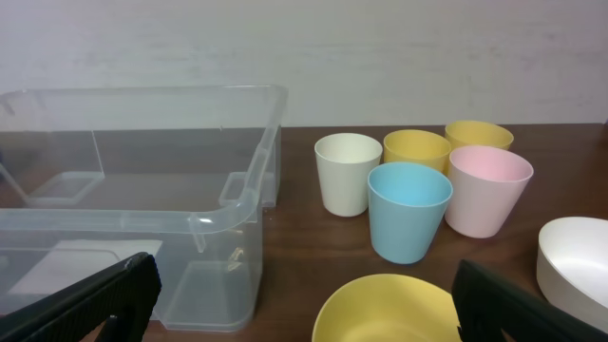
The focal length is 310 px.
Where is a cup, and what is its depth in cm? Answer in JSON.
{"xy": [410, 188], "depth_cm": 32.1}
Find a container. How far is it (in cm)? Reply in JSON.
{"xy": [140, 169], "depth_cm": 46.2}
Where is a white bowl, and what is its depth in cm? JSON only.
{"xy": [573, 237], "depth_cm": 29.0}
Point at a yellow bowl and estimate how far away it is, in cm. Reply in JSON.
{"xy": [389, 308], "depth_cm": 24.8}
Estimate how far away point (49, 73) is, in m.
0.575
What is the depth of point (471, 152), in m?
0.342
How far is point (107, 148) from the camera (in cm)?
44.5
